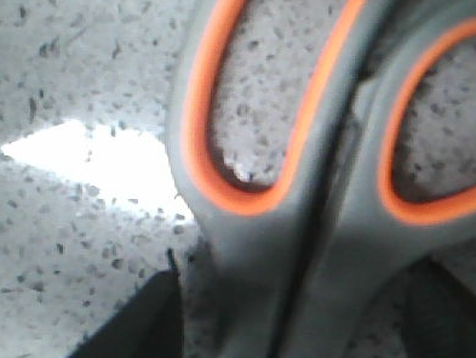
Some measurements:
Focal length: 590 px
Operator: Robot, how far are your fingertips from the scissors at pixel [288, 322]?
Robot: 0.2 inches away.
